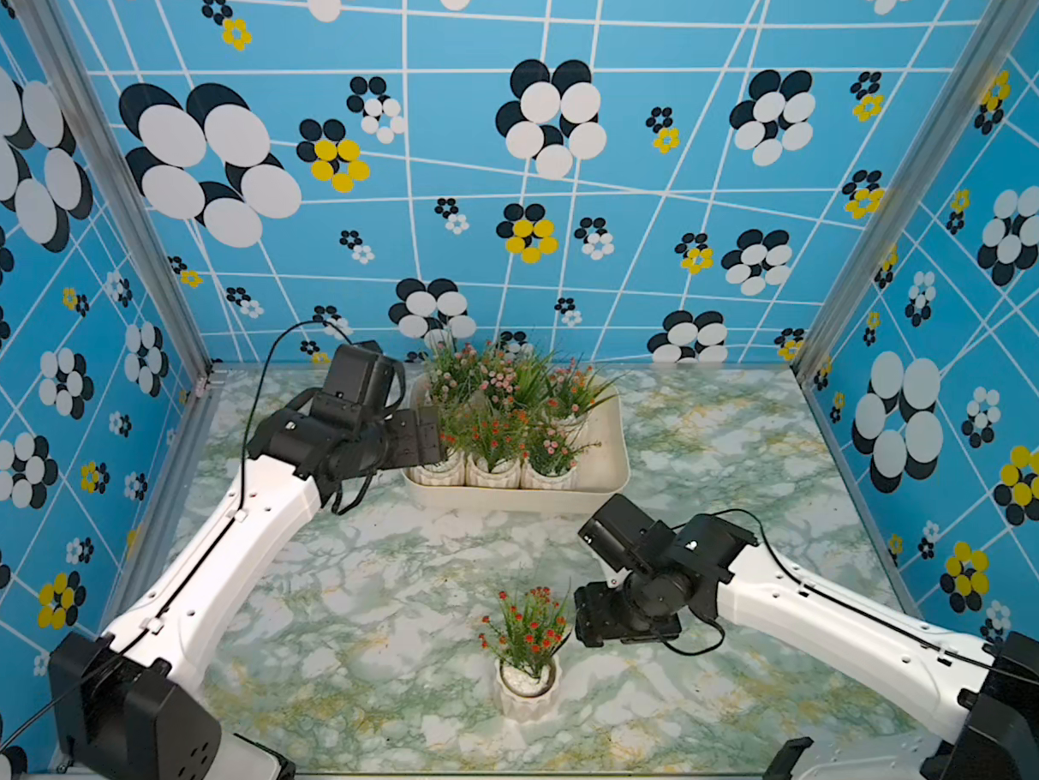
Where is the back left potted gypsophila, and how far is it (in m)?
(457, 376), 1.028 m
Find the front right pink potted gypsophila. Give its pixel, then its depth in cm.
(518, 383), 99.8 cm
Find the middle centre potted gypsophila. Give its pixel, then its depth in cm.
(552, 444), 93.2 cm
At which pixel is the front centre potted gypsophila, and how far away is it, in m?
(526, 637), 0.738 m
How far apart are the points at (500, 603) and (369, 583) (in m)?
0.252
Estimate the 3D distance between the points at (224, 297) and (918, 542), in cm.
121.5
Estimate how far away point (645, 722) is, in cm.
82.6
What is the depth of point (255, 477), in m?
0.512
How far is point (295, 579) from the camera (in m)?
0.955
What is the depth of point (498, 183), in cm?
98.4
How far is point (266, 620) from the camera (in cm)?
91.5
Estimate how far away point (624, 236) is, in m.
1.058
